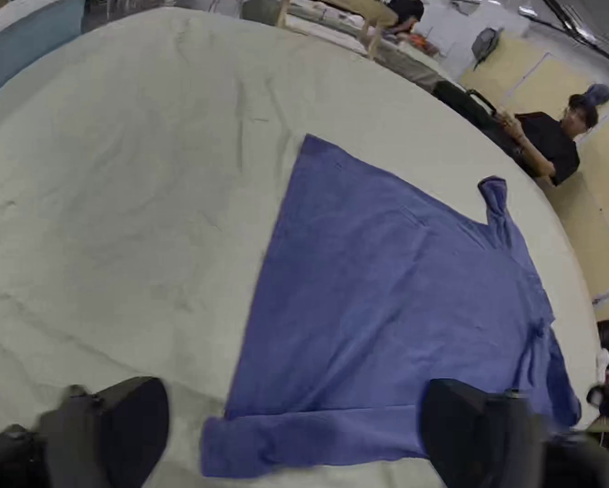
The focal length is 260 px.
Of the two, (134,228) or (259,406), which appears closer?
(259,406)

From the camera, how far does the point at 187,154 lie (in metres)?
0.260

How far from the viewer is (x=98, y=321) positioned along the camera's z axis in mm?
153

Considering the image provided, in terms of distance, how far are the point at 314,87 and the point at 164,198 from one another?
377 mm

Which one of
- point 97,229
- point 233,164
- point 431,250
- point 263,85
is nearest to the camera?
point 97,229

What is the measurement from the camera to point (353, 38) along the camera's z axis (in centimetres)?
120.8

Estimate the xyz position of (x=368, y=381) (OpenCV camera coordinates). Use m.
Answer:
(0.056, 0.117, 0.200)

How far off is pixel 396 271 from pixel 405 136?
1.122 feet

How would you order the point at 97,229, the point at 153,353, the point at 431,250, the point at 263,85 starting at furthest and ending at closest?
1. the point at 263,85
2. the point at 431,250
3. the point at 97,229
4. the point at 153,353

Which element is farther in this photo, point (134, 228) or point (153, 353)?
point (134, 228)

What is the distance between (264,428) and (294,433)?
0.023 m

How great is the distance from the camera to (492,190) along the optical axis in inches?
19.47

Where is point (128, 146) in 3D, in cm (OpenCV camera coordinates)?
(-19.6, -11.2, 23.8)

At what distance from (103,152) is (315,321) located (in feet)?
0.938

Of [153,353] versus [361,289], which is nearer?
[153,353]

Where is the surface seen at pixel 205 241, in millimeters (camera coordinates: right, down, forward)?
(-87, -3, 219)

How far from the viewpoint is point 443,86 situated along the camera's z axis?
3.879 ft

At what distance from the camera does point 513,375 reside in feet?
0.855

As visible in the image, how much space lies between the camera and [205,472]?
12.5 centimetres

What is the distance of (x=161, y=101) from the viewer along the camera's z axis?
29.2cm

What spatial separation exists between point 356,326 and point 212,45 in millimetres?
601

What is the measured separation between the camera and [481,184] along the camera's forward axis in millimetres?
513

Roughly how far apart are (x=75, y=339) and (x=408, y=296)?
312 millimetres
